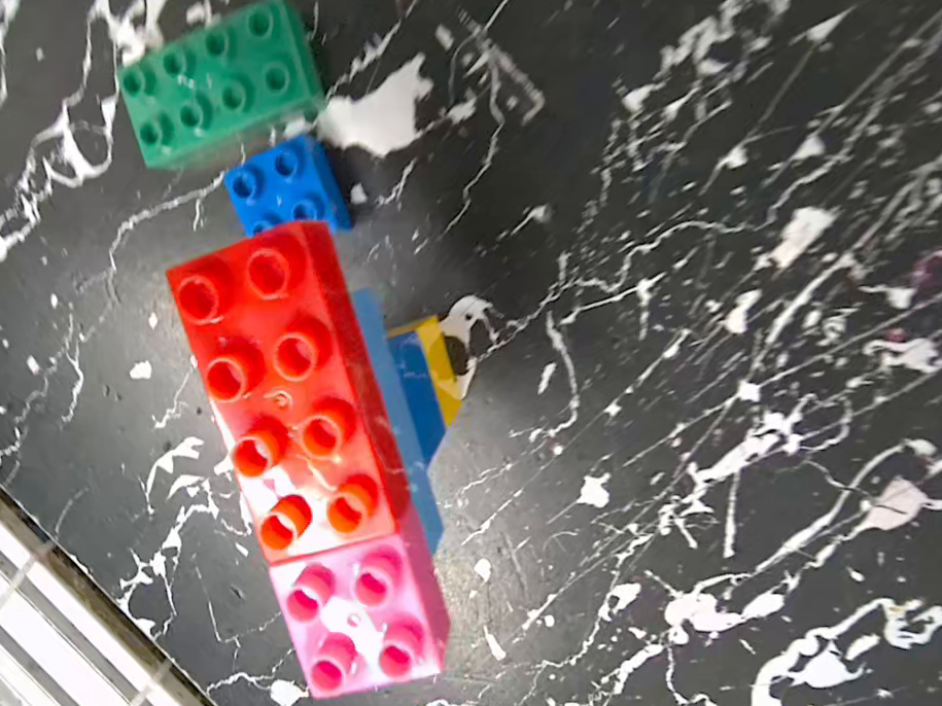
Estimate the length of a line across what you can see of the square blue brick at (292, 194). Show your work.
Real size ~ 3.6 cm
Edge pixels: (238, 217), (334, 178)
Size in pixels = sqrt((334 - 238)**2 + (217 - 178)**2) = 104 px
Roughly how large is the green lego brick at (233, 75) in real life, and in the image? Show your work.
Real size ~ 6.7 cm
Edge pixels: (130, 115), (309, 47)
Size in pixels = sqrt((309 - 130)**2 + (115 - 47)**2) = 191 px
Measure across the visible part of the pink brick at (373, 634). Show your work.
Real size ~ 3.0 cm
Edge pixels: (344, 546), (389, 683)
Size in pixels = sqrt((389 - 344)**2 + (683 - 546)**2) = 144 px
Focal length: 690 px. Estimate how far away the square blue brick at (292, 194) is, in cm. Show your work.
Distance from the camera = focal length * real size / size in pixels = 690 * 3.6 / 104 = 23.9 cm
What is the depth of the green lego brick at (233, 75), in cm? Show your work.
Distance from the camera = focal length * real size / size in pixels = 690 * 6.7 / 191 = 24.2 cm
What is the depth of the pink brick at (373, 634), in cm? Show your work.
Distance from the camera = focal length * real size / size in pixels = 690 * 3.0 / 144 = 14.4 cm
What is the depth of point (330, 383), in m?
0.145
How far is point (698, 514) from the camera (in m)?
0.251
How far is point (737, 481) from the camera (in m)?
0.246
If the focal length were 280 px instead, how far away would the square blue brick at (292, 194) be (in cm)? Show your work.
Distance from the camera = focal length * real size / size in pixels = 280 * 3.6 / 104 = 9.7 cm
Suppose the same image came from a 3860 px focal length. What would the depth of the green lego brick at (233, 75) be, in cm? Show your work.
Distance from the camera = focal length * real size / size in pixels = 3860 * 6.7 / 191 = 135.4 cm
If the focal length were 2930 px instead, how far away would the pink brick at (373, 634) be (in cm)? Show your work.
Distance from the camera = focal length * real size / size in pixels = 2930 * 3.0 / 144 = 61.0 cm
